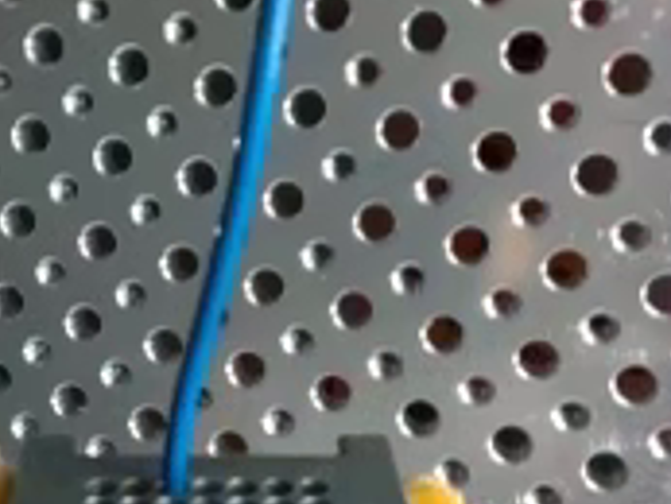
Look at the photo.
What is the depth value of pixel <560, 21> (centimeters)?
approx. 24.1 centimeters

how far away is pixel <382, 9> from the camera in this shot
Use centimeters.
approx. 24.5 centimeters

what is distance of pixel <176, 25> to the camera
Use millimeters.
approx. 254 millimeters

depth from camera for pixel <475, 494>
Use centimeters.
approx. 26.2 centimeters

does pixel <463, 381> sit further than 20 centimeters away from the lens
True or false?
true

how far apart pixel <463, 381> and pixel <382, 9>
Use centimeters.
approx. 8.1 centimeters

